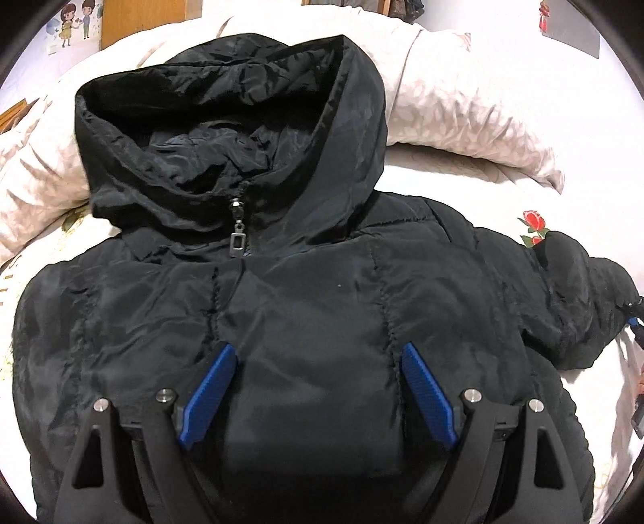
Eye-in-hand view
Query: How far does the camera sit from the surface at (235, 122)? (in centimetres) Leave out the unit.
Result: 21.4
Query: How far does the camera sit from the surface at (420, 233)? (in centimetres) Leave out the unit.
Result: 18.5
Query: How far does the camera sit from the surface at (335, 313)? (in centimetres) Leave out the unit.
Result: 12.0
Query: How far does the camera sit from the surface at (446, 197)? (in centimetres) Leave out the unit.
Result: 29.4
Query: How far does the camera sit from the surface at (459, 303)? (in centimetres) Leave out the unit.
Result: 12.4
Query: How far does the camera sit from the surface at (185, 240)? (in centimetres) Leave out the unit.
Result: 16.1
